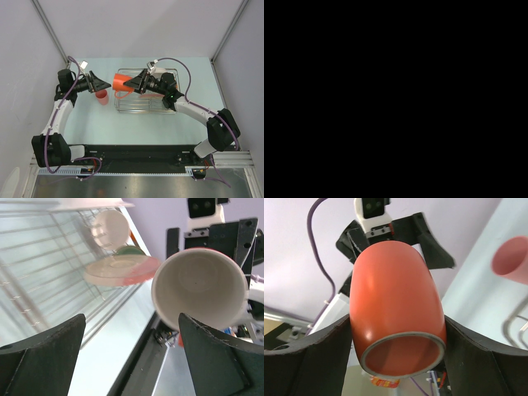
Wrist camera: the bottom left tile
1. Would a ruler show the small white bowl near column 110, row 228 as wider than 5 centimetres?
Yep.
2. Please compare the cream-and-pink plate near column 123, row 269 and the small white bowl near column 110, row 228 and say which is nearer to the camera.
The cream-and-pink plate.
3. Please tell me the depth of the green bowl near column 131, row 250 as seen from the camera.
50.1 centimetres.
